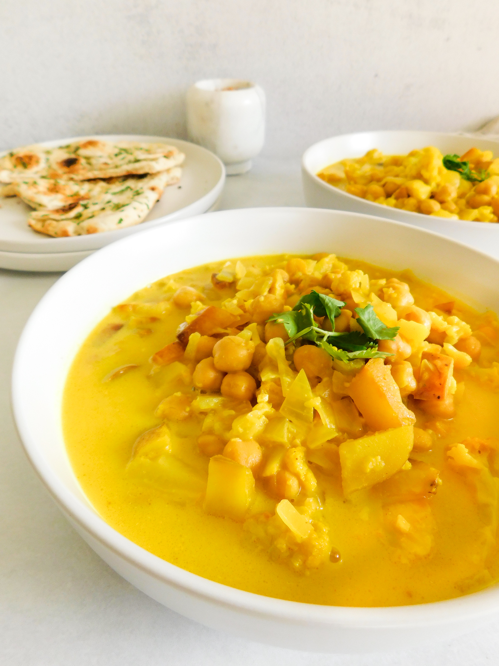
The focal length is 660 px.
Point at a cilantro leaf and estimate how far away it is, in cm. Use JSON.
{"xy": [352, 354], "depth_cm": 19.9}
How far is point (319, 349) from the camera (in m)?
0.205
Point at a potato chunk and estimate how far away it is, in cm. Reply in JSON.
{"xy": [374, 458], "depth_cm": 18.3}
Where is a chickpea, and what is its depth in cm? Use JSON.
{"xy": [233, 353], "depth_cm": 21.1}
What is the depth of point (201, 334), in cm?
23.1
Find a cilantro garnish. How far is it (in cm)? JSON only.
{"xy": [331, 337], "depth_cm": 20.8}
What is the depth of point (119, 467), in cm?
19.0
